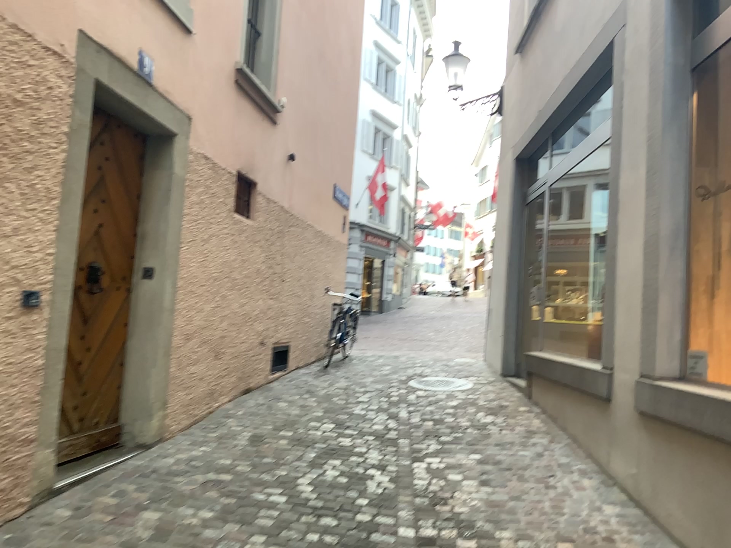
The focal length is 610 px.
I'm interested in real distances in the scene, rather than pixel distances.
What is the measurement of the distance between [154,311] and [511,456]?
2644mm

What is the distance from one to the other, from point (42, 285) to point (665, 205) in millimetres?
3254

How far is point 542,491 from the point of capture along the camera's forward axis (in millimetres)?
3588

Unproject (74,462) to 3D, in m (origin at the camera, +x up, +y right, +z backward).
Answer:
(-1.11, -1.68, -3.60)

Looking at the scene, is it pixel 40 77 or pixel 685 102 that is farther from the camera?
pixel 685 102

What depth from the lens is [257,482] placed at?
3.54m

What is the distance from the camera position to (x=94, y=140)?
12.0 feet

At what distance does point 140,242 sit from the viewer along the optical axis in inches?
162

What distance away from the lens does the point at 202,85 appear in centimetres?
461

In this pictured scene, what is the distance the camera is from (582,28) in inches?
185

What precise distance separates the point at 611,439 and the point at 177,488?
2.58m

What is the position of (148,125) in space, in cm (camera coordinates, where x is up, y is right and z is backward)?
(100, -142, -411)

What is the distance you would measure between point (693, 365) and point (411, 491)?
1.70 metres

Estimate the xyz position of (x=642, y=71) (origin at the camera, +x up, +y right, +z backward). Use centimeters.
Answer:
(119, 166, -358)

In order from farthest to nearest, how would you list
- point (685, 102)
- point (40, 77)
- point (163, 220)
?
point (163, 220), point (685, 102), point (40, 77)

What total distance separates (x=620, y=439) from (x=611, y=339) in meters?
0.64

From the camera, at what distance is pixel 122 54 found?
351 centimetres

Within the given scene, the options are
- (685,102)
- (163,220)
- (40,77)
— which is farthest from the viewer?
(163,220)

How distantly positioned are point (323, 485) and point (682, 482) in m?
1.89

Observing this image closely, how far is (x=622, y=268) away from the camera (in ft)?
12.1

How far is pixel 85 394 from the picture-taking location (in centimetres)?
365

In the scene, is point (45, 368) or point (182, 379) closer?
point (45, 368)
